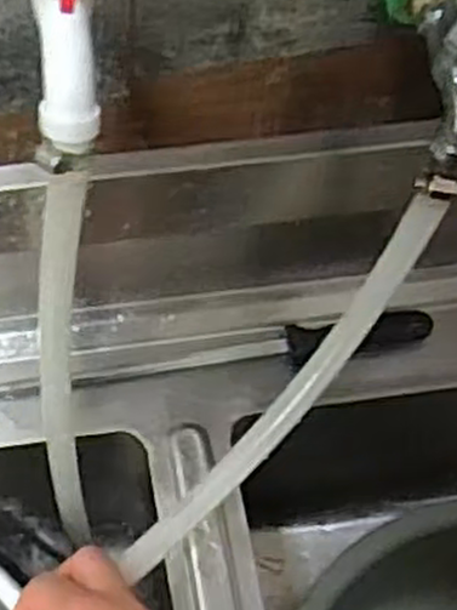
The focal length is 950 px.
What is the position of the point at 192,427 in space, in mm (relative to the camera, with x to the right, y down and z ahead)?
(-22, 73, 566)

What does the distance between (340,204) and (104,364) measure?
0.179m

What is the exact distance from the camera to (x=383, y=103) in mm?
640

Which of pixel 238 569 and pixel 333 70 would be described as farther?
pixel 333 70

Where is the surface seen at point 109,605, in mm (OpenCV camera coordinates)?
(-53, 136, 420)

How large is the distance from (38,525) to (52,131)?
27.5 cm

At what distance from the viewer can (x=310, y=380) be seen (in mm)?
501

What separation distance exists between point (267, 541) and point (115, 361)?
0.828 ft

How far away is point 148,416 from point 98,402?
0.032m

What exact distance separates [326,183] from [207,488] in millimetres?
219

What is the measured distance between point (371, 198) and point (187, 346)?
5.79 inches

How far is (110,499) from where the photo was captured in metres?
0.628

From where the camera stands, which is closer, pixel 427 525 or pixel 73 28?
pixel 73 28

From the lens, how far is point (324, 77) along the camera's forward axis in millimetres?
603

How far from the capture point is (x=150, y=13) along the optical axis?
51.9 centimetres

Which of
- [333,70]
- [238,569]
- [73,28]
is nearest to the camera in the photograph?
[73,28]

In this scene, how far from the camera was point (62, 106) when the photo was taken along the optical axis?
0.368 meters

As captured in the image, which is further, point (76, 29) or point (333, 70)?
point (333, 70)

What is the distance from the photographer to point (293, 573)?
0.743 meters

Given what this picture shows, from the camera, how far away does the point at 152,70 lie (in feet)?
1.810

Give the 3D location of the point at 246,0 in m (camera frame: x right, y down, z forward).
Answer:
(0.009, -0.163, 0.532)

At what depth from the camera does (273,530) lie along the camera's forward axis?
0.775 meters

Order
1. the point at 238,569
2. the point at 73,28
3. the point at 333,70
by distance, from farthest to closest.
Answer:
the point at 333,70, the point at 238,569, the point at 73,28
